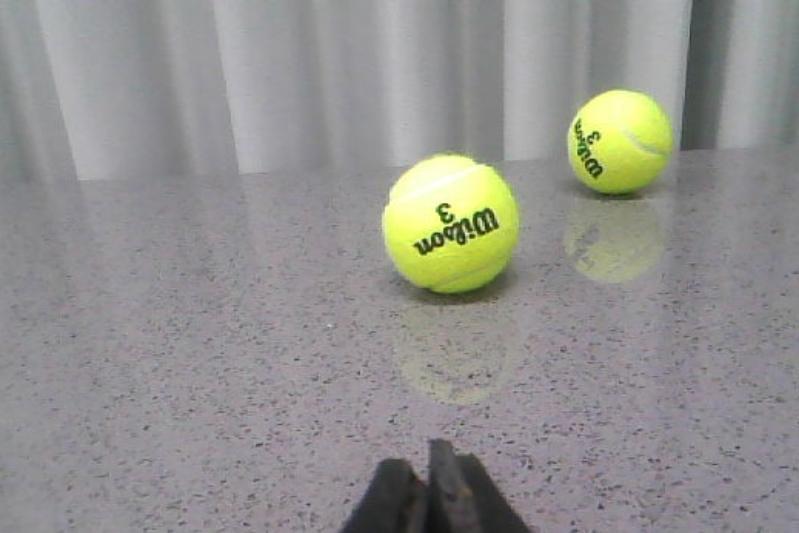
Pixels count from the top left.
Query: Is the tennis ball near (451, 214) more than 4.4 in in width? Answer in JSON.
Result: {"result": false}
